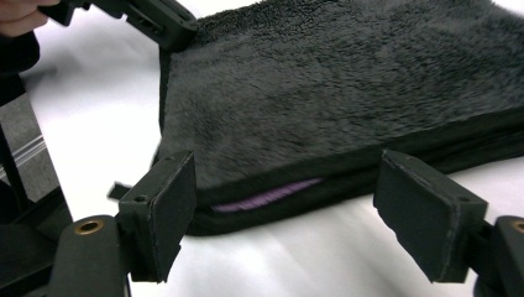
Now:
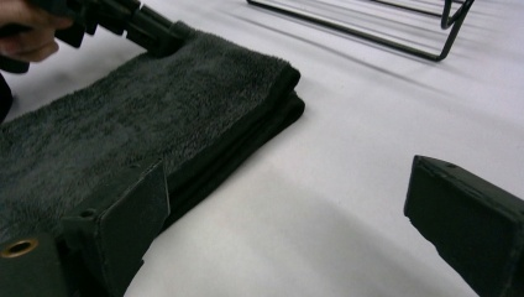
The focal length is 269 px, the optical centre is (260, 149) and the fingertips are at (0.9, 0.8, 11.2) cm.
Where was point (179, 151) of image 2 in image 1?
[385, 122]
